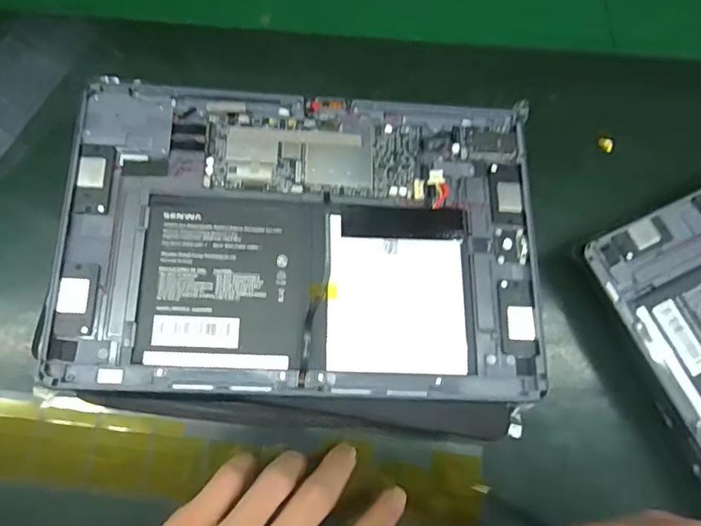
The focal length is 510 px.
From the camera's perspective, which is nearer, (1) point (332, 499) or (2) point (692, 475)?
(1) point (332, 499)

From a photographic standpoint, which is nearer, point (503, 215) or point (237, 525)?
point (237, 525)

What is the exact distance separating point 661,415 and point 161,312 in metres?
0.293

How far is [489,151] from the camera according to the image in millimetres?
309

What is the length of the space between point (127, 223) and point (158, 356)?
73mm

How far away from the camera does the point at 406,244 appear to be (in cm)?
28.3

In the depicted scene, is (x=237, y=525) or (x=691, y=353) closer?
(x=237, y=525)

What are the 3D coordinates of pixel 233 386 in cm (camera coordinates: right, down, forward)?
(-5.8, 6.1, 24.8)

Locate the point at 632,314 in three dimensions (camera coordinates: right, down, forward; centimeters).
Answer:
(16.9, 3.1, 32.8)

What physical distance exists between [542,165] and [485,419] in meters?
0.208

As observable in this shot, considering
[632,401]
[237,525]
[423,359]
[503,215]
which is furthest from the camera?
[632,401]

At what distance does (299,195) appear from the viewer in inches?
11.07

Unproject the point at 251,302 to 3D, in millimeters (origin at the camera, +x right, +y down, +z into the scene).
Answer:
(-52, 21, 261)

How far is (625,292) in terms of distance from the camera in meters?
0.332

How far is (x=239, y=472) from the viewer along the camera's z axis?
25.4 centimetres

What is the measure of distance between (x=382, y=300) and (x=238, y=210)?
0.092 m

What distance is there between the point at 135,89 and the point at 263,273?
5.10 inches

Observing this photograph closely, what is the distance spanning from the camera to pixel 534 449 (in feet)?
1.063

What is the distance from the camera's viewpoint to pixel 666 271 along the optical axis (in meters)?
0.340

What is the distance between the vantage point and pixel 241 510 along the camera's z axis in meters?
0.240

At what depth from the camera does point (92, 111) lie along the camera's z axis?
0.269m

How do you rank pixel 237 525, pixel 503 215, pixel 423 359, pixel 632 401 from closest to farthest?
1. pixel 237 525
2. pixel 423 359
3. pixel 503 215
4. pixel 632 401

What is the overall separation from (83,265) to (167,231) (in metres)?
0.046
